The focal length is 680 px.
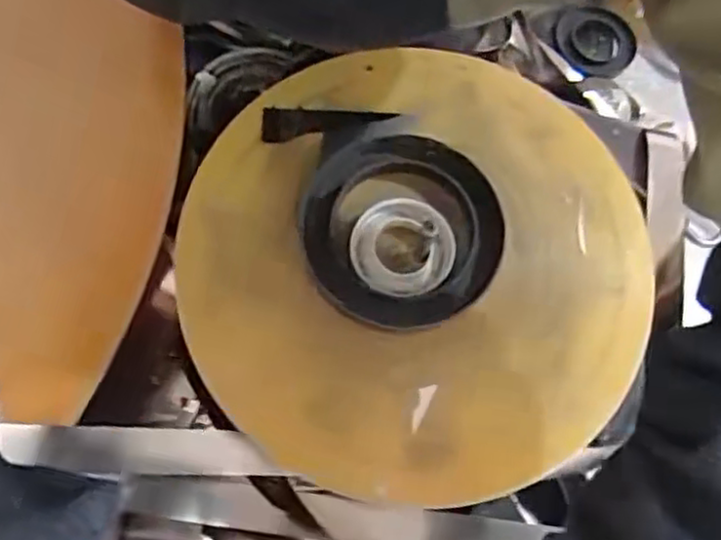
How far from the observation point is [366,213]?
0.480m

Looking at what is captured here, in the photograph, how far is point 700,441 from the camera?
25.4 centimetres

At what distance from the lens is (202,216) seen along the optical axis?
0.471 m

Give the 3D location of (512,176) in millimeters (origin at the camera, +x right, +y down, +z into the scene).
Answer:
(113, -69, 503)

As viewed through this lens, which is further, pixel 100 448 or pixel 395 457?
pixel 100 448

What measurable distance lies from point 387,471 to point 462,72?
1.014ft

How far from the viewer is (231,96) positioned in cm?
54.7

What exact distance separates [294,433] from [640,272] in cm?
26.8

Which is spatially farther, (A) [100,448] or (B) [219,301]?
(A) [100,448]

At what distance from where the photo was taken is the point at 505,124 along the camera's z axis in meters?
0.517

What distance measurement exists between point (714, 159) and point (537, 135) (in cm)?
26.7

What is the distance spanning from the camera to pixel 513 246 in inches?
19.17

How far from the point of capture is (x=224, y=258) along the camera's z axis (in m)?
0.465

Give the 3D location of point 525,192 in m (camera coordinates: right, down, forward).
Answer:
(0.122, -0.057, 0.500)

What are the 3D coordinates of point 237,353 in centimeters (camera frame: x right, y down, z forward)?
(-8.1, 5.5, 45.3)

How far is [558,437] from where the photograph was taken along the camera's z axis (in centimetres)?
44.7

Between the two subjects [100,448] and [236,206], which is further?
[100,448]

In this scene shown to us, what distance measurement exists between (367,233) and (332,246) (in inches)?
1.07

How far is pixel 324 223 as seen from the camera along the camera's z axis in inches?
18.62

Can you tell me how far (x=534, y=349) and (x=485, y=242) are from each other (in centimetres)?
8.2

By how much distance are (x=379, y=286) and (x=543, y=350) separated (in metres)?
0.123
